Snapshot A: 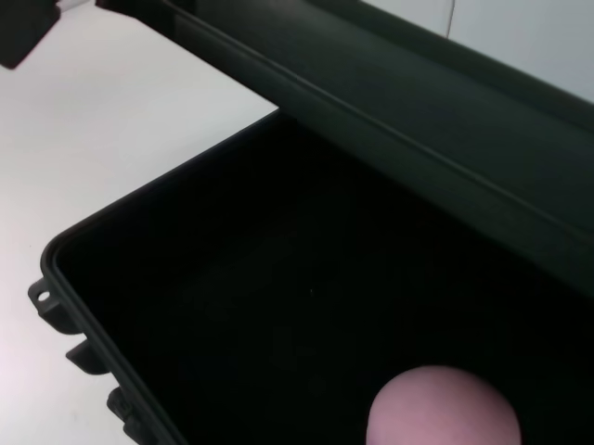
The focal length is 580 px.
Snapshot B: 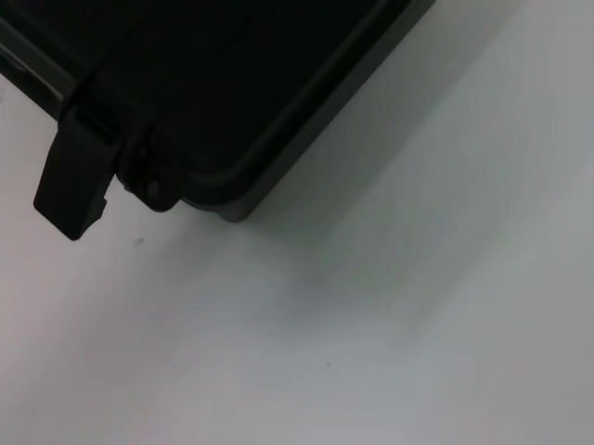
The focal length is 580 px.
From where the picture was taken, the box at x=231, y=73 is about 212 millimeters away.
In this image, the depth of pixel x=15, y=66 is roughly 312 millimeters.
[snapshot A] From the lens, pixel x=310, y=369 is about 357 millimeters away.
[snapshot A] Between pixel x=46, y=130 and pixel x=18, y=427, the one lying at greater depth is pixel x=46, y=130.
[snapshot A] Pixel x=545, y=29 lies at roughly 461 millimeters from the camera.
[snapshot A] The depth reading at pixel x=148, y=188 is 324 millimeters.
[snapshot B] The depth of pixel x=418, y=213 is 326 millimeters.
